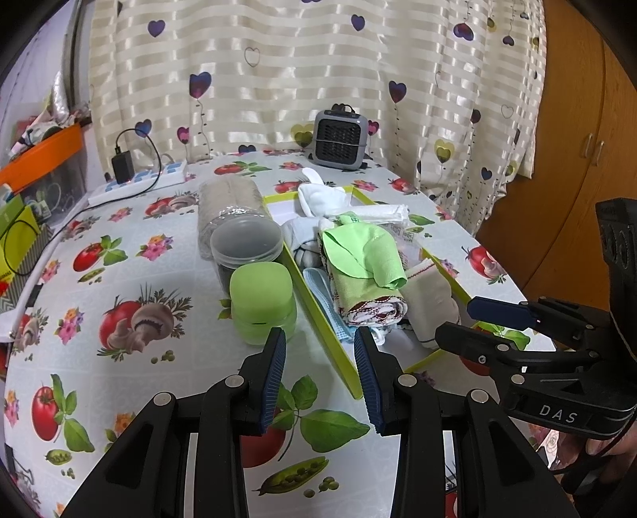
- Is the wrapped roll located at (227, 199) less than 10 centimeters away from where the picture was taken? Answer yes or no.
= No.
- Estimate, in the real 3D scene, the distance from the yellow-green tray located at (319, 319) to the light green cloth located at (358, 247). Answer in cm.
= 6.9
- What's the distance from my viewpoint to the light green cloth located at (358, 247), in cm?
= 20.5
- Checking: how far is point (329, 473) from the wrapped roll located at (227, 199), in cm?
= 28.1
- please estimate depth for point (253, 212)
Answer in cm.
= 24.8
- Find the distance between the beige sock located at (430, 295) and the camera. Answer in cm.
= 18.9
- The green jar located at (263, 303) and the power strip located at (139, 183): how much farther off is the second one, in cm?
= 22.6
